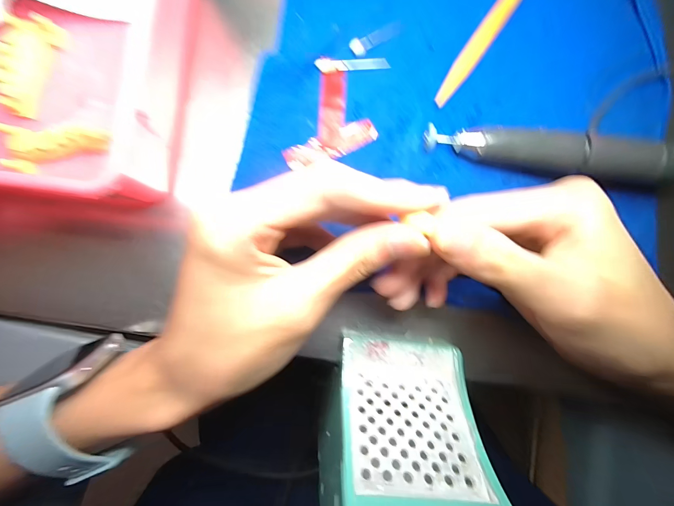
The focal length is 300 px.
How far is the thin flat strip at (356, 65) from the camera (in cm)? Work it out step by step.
Opposite edges: (315, 65), (390, 65)
Physical span ≈ 4.8 cm
Apparent span = 390 - 315 = 75 px
Depth = focal length · physical span / apparent span = 300 · 4.8 / 75 = 19.2 cm
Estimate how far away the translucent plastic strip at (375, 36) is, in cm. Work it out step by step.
Opposite edges: (349, 48), (401, 26)
Physical span ≈ 3.7 cm
Apparent span = √((401 - 349)² + (48 - 26)²) = 56 px
Depth = focal length · physical span / apparent span = 300 · 3.7 / 56 = 19.8 cm
